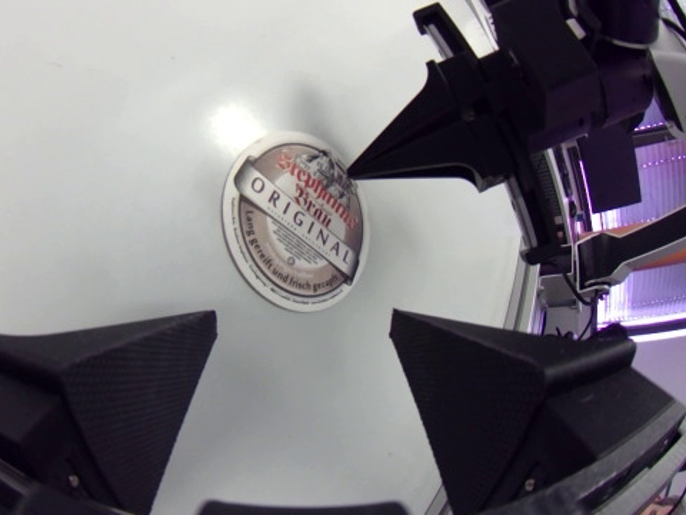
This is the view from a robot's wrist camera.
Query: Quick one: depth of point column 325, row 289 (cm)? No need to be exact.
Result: 18 cm.
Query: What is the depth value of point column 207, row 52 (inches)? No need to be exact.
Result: 5 in.
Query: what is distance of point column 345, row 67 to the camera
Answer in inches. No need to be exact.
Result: 9 in.
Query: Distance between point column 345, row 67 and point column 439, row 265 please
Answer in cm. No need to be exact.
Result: 18 cm.
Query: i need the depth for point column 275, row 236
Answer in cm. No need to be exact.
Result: 16 cm.
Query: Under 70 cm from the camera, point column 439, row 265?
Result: Yes.
